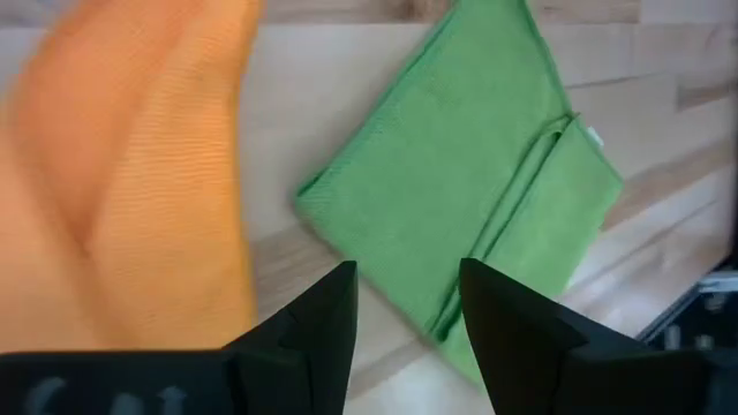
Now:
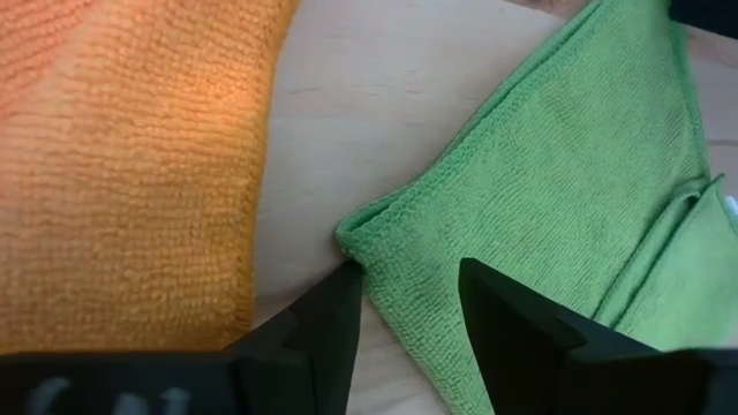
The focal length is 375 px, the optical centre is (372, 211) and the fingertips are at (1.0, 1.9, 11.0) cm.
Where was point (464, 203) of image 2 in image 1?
[371, 166]
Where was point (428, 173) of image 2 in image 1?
[343, 152]
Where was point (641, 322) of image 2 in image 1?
[522, 226]
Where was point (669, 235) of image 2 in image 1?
[539, 164]
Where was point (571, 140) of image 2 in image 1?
[447, 111]
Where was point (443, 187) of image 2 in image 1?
[355, 158]
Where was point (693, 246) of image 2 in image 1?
[561, 168]
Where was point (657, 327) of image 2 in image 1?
[539, 230]
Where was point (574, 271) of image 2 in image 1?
[464, 200]
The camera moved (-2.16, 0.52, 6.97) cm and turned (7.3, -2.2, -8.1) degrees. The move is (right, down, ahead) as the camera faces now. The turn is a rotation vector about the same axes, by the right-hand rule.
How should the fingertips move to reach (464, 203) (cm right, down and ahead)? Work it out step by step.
In image 1: (371, 166)
Lens distortion: small
Without the rotation = (371, 166) rotated by (-7.3, 2.2, 8.1) degrees = (388, 215)
Parallax in x = 388 − 464 = -76 px
Pixels from centre = 388 − 372 = 16 px
Depth = (focal length × move right − pixels from centre × move ahead) / parallax = (375 × (-2.16) − 16 × 6.97) / (-76) = (-810 − 111.52) / (-76) = -921.52 / (-76) = 12.1 cm
Right of the camera = (x − centre x) × depth / focal length = (464 − 372) × 12.1 / 375 = 3.0 cm
Down from the camera = (y − centre y) × depth / focal length = (203 − 211) × 12.1 / 375 = -0.3 cm
Offset = (right, down, depth) − fingertips = (3.0, -0.3, 12.1) − (1.0, 1.9, 11.0) = (2.0, -2.2, 1.1) cm
If I closed now, would that point be between the fingertips? no
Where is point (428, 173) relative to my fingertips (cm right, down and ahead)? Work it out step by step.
In image 1: (343, 152)
Lens distortion: small
Without the rotation = (343, 152) rotated by (-7.3, 2.2, 8.1) degrees = (363, 198)
Parallax in x = 363 − 428 = -65 px
Pixels from centre = 363 − 372 = -9 px
Depth = (focal length × move right − pixels from centre × move ahead) / parallax = (375 × (-2.16) − (-9) × 6.97) / (-65) = (-810 − (-62.73)) / (-65) = -747.27 / (-65) = 11.5 cm
Right of the camera = (x − centre x) × depth / focal length = (428 − 372) × 11.5 / 375 = 1.7 cm
Down from the camera = (y − centre y) × depth / focal length = (173 − 211) × 11.5 / 375 = -1.2 cm
Offset = (right, down, depth) − fingertips = (1.7, -1.2, 11.5) − (1.0, 1.9, 11.0) = (0.7, -3.1, 0.5) cm
If I closed now, would that point be between the fingertips? no
